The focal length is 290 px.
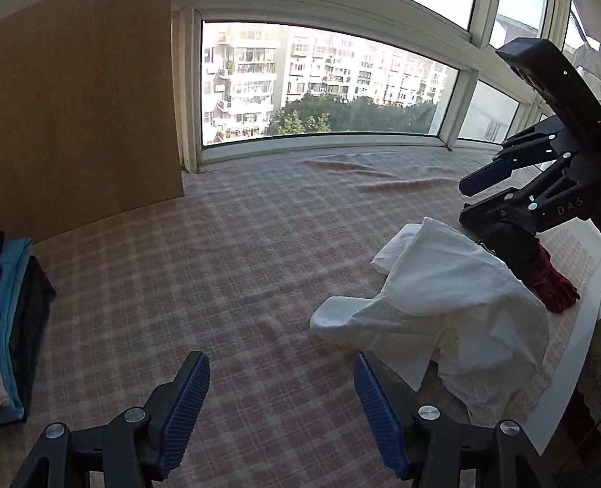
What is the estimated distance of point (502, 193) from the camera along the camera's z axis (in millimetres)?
475

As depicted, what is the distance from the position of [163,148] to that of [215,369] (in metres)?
0.353

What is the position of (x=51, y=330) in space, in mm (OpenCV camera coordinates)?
(-310, 98, 254)

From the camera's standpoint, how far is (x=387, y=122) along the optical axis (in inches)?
31.50

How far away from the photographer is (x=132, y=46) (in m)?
0.303

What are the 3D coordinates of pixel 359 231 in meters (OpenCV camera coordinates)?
(0.097, -0.022, 0.474)

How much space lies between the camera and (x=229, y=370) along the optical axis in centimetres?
27.2

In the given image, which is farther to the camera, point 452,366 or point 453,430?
point 452,366

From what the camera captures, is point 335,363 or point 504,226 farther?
point 504,226

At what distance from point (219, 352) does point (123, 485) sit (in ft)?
0.850

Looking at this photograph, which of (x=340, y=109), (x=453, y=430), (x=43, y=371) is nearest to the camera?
(x=453, y=430)

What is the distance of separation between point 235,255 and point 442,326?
27.5 centimetres

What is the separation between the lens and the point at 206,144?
0.584 m

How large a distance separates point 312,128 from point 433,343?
1.933 ft

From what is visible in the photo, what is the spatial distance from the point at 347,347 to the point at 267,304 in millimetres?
106

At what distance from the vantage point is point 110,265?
34.7 centimetres

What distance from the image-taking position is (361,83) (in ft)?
2.190

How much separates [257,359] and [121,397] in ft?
0.499

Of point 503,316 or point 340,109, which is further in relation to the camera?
point 340,109

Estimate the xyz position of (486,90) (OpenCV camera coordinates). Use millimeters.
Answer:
(768, -654, 900)

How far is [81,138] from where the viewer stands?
333mm

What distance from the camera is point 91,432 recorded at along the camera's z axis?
54mm

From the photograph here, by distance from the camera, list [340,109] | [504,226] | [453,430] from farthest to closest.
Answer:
1. [340,109]
2. [504,226]
3. [453,430]
